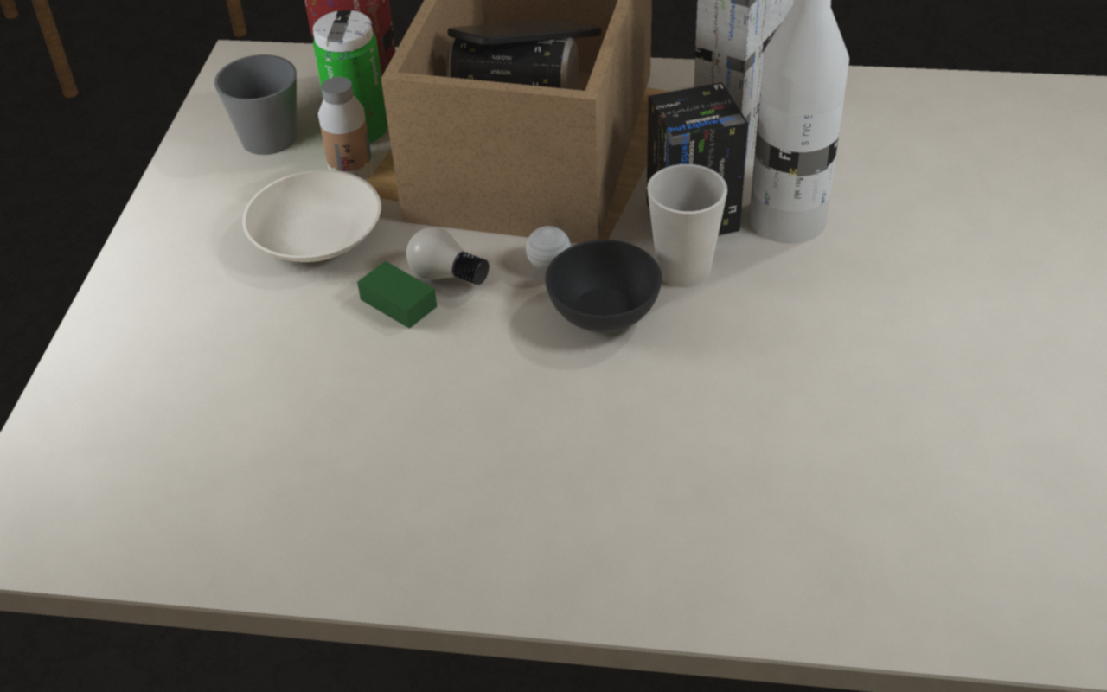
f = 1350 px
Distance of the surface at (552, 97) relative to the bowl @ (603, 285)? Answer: Around 18cm.
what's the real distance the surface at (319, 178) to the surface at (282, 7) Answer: Around 176cm.
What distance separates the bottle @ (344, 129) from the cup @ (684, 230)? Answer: Around 38cm.
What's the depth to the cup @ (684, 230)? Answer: Around 121cm.
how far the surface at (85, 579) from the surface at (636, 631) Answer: Around 43cm.
